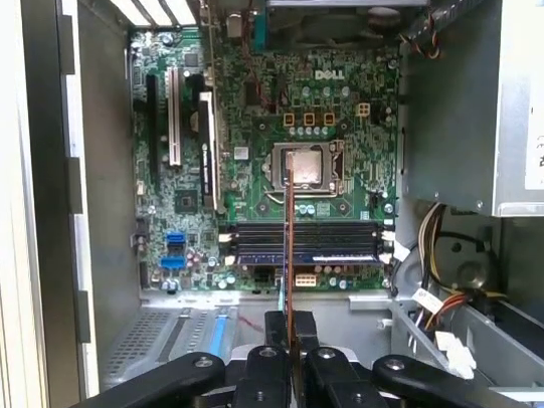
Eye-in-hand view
Note to self: check how much farther the spot at (x=440, y=34) is from the camera than the spot at (x=273, y=335). No need to be exact. Reply in plain English. Answer: Depth difference is 152 mm.
What's the depth to the green motherboard near (x=336, y=110)? No need to be exact. Reply in plain English. Answer: The green motherboard near (x=336, y=110) sits about 367 mm away.
If you measured from the camera, how much farther would the spot at (x=501, y=328) be than the spot at (x=392, y=15)? No need to be exact. Reply in plain English. Answer: by 62 mm
